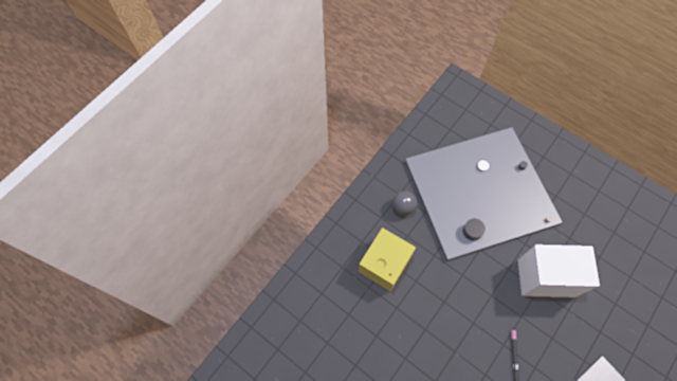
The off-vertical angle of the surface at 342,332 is 90 deg.
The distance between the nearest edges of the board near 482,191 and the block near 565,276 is 3.3 centimetres.
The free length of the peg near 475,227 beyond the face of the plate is 1.9 centimetres.
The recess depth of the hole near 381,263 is 0.5 centimetres.
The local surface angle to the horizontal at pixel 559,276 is 0 deg.
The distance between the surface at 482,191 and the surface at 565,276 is 19.4 centimetres.
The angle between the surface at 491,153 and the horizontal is 0 deg.
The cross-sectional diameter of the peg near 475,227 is 3.2 centimetres.
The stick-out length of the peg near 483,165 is 0.7 centimetres.
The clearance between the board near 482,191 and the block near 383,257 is 5.1 centimetres.
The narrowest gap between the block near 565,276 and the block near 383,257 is 17.0 centimetres.
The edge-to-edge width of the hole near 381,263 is 1.6 centimetres.
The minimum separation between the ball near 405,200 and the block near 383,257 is 4.6 centimetres.
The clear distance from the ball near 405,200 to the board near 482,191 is 1.5 centimetres.
